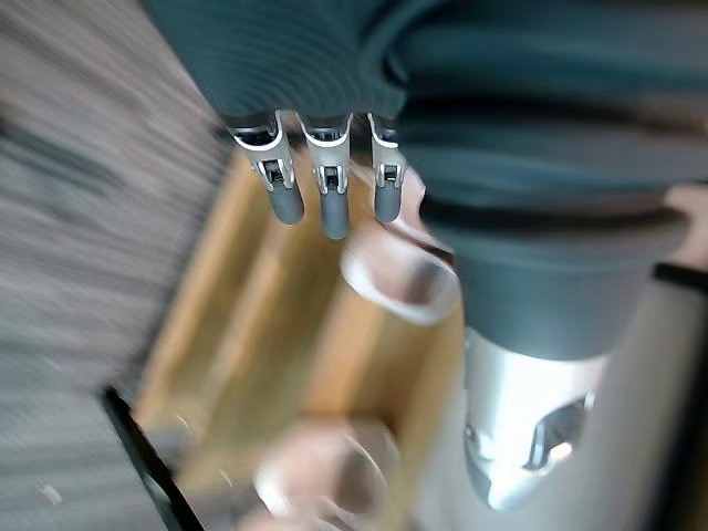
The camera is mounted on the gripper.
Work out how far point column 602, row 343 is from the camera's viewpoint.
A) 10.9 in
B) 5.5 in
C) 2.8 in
C
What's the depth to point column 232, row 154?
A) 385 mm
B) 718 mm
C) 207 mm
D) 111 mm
B
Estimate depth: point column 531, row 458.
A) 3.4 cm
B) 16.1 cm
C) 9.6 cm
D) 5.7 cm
C
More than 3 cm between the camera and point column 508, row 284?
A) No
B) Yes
B
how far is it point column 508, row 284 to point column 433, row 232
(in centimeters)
2.0 cm
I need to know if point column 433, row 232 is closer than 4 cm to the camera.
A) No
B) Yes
A
